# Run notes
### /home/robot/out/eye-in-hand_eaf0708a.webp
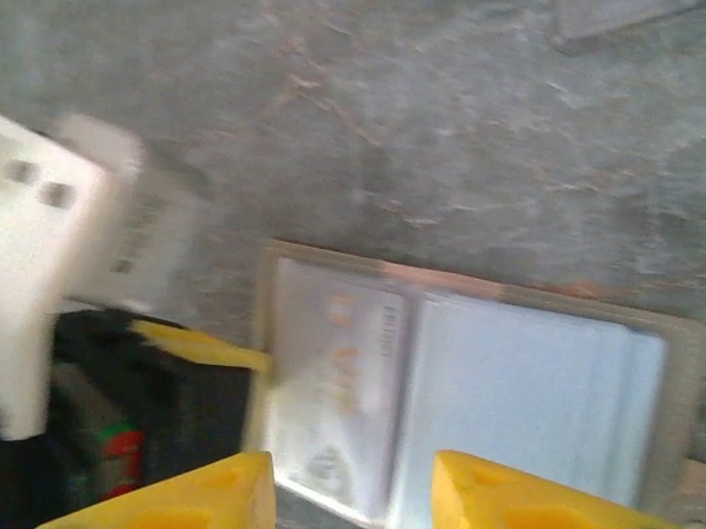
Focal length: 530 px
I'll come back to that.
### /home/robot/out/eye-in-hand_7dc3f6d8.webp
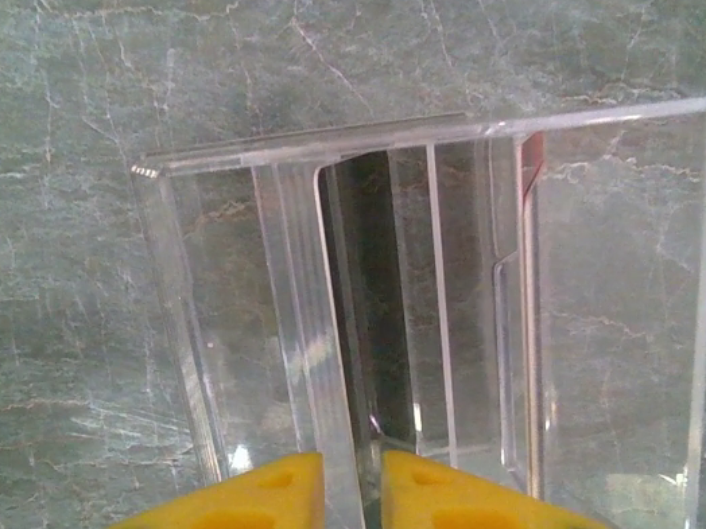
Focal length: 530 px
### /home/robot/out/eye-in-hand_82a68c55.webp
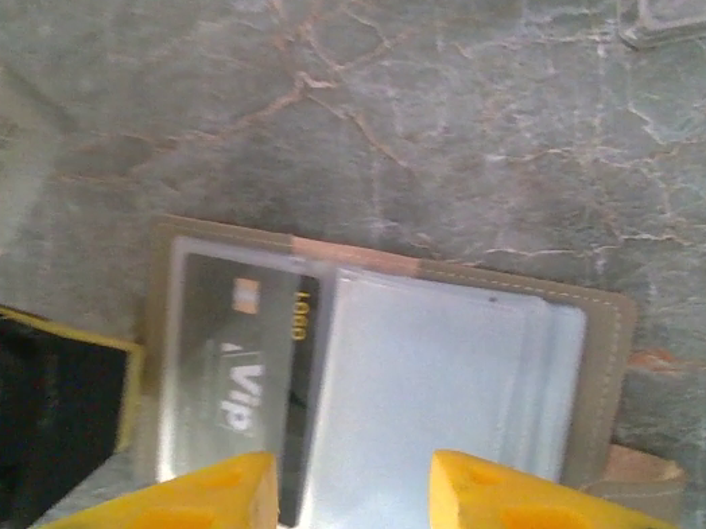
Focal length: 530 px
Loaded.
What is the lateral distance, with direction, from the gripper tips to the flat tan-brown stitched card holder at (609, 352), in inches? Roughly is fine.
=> right by 3
